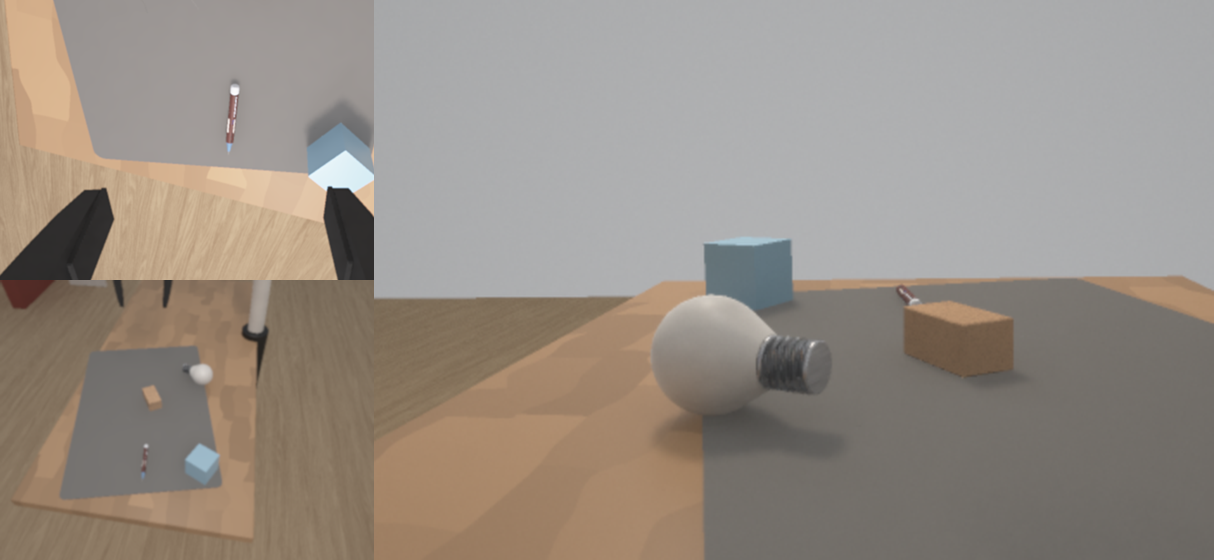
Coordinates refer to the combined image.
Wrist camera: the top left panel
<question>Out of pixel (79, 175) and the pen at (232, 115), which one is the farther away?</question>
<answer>pixel (79, 175)</answer>
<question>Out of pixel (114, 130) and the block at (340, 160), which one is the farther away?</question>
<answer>pixel (114, 130)</answer>
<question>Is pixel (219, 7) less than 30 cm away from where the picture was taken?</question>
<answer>No</answer>
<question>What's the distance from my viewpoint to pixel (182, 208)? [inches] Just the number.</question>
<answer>67.2</answer>
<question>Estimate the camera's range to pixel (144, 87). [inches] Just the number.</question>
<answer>18.4</answer>
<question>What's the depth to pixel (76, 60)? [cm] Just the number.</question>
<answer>46.4</answer>
